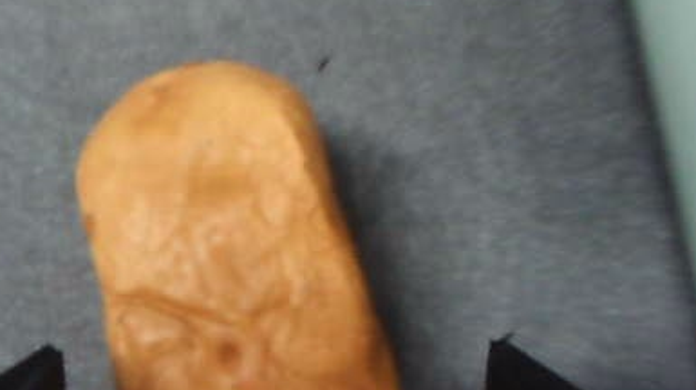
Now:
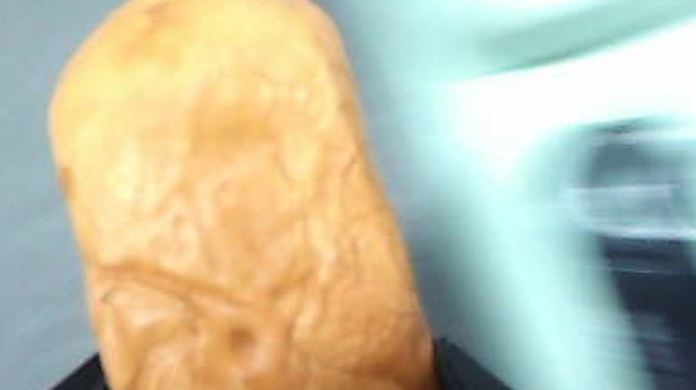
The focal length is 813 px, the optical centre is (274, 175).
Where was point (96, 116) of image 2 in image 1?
moved
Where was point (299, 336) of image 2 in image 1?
moved
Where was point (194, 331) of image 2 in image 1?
moved
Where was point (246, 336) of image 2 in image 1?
moved
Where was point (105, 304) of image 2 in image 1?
moved
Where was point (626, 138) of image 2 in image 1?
out of view
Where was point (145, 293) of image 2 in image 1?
moved
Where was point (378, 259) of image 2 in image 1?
moved
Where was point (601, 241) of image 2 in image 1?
out of view
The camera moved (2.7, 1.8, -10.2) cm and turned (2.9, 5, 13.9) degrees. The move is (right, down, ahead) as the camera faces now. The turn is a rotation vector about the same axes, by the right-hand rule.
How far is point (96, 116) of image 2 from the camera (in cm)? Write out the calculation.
Same point in image 1: it moved, so can't triangulate
Depth ≈ 11.2 cm
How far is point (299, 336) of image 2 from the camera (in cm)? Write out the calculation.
Same point in image 1: it moved, so can't triangulate
Depth ≈ 10.6 cm
